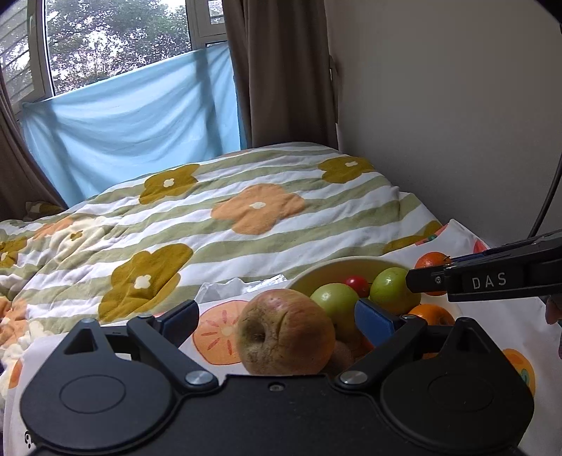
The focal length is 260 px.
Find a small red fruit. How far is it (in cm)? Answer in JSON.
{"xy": [355, 282], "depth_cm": 26.5}
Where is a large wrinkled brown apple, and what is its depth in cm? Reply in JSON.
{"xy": [285, 334], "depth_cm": 15.4}
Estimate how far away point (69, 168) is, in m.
1.15
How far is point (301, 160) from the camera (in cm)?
107.1
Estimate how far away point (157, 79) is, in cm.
110.9
